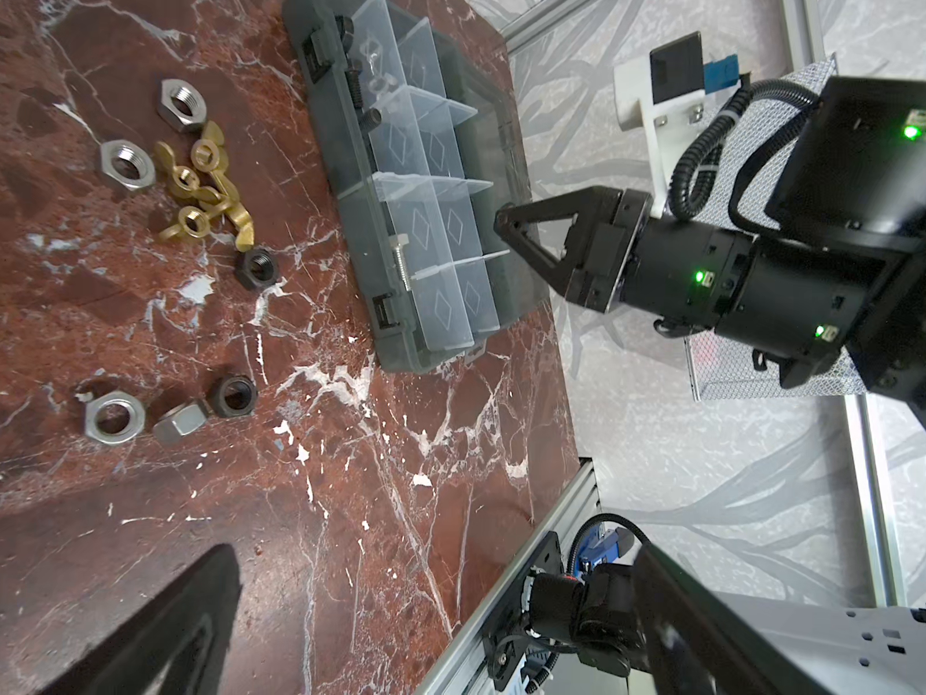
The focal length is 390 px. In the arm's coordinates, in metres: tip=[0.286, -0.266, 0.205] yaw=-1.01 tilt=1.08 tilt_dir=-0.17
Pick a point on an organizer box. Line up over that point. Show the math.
Organizer box: at (362, 241)
Going straight down, the gripper lands at: (154, 509)
Offset right in the image: about 0.109 m
Offset up in the image: about 0.183 m
Image right, in the arm's axes = (cos(yaw), sin(yaw)) = (cos(-1.01), sin(-1.01)) = (0.532, -0.847)
Image up, in the arm's axes = (-sin(yaw), cos(yaw)) = (0.847, 0.532)
Move = offset right * image right + offset up * image up = 0.109 * (0.532, -0.847) + 0.183 * (0.847, 0.532) = (0.213, 0.005) m
Goal = tip + move = (0.286, -0.266) + (0.213, 0.005) = (0.499, -0.261) m
Length of the move = sqrt(0.213^2 + 0.005^2) = 0.213 m
Lined up to begin with (within 0.02 m)? 0.213 >= 0.02, so no
